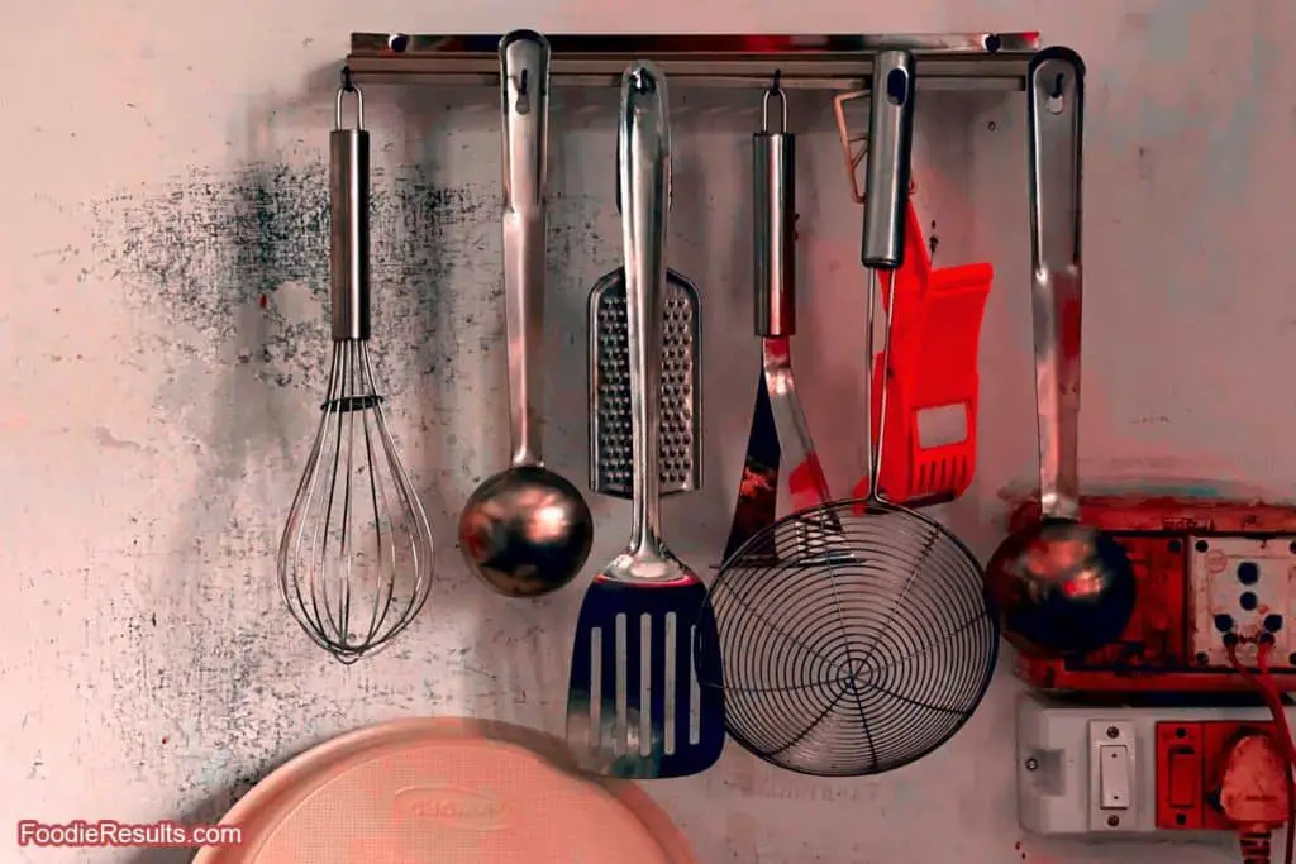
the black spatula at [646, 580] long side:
0.34 m
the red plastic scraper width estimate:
0.05 m
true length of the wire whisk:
0.29 m
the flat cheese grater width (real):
0.05 m
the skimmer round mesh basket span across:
0.14 m
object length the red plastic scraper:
0.14 m
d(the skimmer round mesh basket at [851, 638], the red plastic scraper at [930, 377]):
0.14 m
